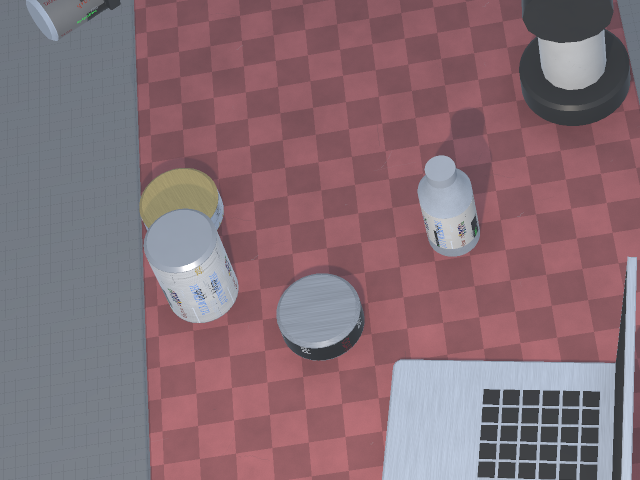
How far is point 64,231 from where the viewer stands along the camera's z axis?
2752 millimetres

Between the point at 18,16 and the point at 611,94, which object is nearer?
the point at 611,94

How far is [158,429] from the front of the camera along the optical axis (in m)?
1.842

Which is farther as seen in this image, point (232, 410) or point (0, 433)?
point (0, 433)

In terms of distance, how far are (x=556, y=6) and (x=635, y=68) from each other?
38.12 inches

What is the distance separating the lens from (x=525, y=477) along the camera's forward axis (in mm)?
1734

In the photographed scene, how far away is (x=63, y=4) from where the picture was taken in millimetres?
1814

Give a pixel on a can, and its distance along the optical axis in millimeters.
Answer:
(191, 265), 1806 millimeters

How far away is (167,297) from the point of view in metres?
1.876

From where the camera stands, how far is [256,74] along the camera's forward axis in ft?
6.738

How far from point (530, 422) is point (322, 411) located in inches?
8.11

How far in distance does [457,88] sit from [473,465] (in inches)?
17.67

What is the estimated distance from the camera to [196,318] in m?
1.885

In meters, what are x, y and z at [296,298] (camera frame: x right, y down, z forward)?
(-0.023, 0.058, 1.853)

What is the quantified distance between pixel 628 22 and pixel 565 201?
94.3 centimetres

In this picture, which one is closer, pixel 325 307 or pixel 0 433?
pixel 325 307

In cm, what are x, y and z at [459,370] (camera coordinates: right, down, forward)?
(13.6, 12.7, 180.5)

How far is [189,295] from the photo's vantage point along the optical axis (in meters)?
1.846
